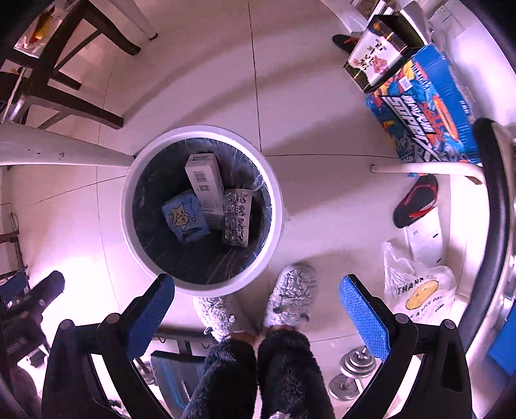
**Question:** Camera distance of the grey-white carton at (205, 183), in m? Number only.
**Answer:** 0.331

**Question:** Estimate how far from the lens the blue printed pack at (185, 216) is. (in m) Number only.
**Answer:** 0.361

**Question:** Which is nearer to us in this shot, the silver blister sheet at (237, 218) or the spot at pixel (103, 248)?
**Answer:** silver blister sheet at (237, 218)

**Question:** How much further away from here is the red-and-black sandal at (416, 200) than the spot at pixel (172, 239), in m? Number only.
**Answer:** 0.111

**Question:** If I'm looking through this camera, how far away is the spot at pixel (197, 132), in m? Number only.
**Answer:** 0.245

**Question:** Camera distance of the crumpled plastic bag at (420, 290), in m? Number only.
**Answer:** 0.412

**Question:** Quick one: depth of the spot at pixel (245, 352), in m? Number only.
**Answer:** 0.416

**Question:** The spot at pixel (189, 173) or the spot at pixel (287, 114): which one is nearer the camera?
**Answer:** spot at pixel (189, 173)

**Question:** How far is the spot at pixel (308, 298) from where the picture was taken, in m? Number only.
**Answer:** 0.475

